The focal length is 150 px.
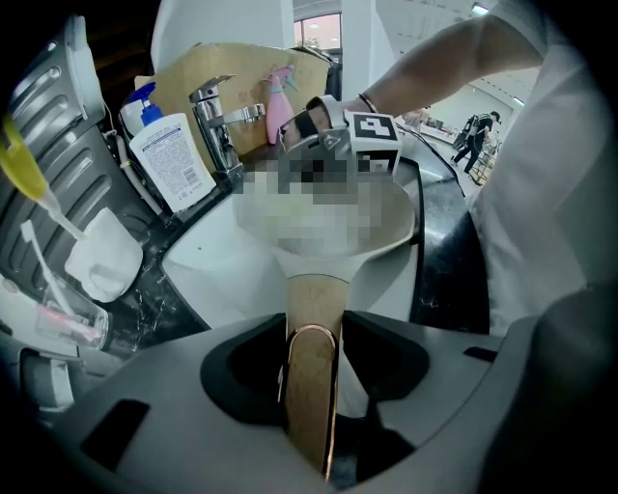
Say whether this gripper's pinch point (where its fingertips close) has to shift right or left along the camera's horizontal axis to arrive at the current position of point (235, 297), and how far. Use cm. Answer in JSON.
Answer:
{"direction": "left", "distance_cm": 10.6}

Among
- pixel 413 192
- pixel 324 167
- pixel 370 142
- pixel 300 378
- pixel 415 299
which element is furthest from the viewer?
pixel 413 192

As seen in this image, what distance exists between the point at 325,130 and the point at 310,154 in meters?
0.039

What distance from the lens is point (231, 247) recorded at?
221 mm

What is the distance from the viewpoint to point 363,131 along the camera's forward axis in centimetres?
13.6

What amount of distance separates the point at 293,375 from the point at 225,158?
1.142 ft

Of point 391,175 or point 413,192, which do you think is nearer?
point 391,175

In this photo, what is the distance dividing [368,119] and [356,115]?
0.015 metres

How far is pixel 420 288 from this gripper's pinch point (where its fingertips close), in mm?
93

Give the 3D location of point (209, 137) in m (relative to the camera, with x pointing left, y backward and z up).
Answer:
(0.190, -0.207, 0.203)

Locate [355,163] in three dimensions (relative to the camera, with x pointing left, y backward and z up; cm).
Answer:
(-5.8, -16.6, 10.2)

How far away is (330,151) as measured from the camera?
160mm

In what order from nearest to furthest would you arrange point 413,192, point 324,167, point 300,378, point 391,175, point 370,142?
1. point 300,378
2. point 370,142
3. point 391,175
4. point 324,167
5. point 413,192

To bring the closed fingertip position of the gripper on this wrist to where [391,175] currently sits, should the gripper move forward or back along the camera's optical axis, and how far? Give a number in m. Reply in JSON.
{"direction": "forward", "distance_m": 0.063}

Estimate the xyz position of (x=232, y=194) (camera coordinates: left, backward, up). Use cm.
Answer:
(14.3, -24.5, 9.3)

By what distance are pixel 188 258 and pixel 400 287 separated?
311 mm

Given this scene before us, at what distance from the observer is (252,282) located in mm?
191

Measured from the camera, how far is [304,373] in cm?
7.1

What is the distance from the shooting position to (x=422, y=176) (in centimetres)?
22.9

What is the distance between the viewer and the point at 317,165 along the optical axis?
0.647 feet

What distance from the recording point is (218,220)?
9.13 inches

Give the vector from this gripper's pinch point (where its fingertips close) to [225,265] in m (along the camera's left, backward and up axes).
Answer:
(0.140, -0.099, 0.020)

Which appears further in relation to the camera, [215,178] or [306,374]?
[215,178]

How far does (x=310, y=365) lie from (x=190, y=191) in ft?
0.921

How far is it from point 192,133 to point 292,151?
234 mm

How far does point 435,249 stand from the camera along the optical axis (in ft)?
0.430

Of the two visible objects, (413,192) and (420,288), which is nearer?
(420,288)
